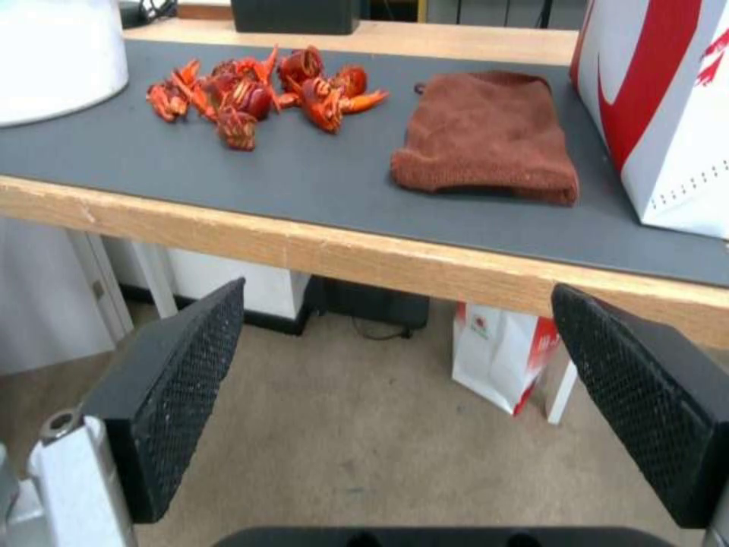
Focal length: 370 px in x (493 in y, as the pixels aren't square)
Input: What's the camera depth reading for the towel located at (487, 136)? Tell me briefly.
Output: Roughly 29.0 centimetres from the viewpoint.
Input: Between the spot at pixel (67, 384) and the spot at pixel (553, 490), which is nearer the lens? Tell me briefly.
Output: The closer one is the spot at pixel (553, 490).
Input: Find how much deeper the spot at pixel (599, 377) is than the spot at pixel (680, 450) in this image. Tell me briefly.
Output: by 2.5 centimetres
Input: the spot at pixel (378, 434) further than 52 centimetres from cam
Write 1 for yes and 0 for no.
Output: 1
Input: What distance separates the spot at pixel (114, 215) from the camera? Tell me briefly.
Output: 27.4 centimetres.
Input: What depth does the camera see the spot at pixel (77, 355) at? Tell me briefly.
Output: It's about 126.6 centimetres away.
